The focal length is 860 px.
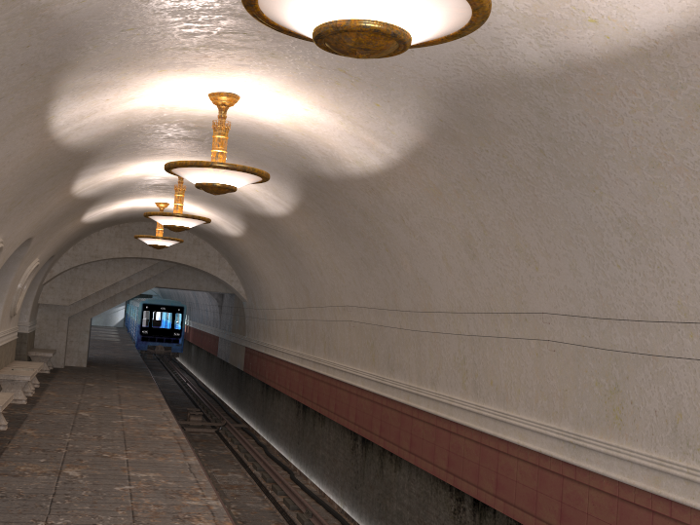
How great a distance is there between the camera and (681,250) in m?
5.44

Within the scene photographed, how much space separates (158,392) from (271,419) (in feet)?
8.67

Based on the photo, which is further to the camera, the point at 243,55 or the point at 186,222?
the point at 186,222

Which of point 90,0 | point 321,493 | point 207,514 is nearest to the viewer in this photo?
point 90,0

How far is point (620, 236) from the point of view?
5.96 metres

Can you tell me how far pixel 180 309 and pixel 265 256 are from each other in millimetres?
22969

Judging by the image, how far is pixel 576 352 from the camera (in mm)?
7013

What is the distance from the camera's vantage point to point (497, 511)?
8.51m

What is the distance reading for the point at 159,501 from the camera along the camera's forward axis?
8.61 metres

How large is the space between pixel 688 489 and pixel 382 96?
3.66 meters

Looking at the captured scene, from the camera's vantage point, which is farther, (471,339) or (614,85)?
(471,339)

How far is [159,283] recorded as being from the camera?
2442 cm

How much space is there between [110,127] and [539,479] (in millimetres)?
5455

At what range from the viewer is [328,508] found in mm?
13318

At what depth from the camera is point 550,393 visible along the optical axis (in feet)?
24.5

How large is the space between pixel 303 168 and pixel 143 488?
413 cm

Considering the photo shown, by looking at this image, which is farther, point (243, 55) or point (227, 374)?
point (227, 374)

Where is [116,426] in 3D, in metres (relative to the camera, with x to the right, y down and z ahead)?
(-3.66, 2.57, 13.36)

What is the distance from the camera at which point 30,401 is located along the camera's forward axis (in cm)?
1535

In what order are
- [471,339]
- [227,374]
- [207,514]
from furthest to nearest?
[227,374]
[471,339]
[207,514]

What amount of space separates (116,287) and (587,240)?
18.8m

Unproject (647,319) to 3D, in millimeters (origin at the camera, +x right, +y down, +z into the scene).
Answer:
(2028, 392, 6027)

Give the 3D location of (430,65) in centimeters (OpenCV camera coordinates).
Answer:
(56, -137, 607)
